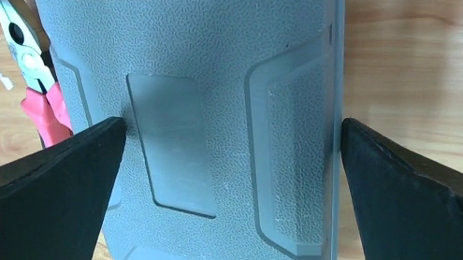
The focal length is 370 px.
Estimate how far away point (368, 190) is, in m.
0.118
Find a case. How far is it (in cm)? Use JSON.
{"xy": [194, 65], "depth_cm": 12.4}
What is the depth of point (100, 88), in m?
0.142
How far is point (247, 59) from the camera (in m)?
0.116
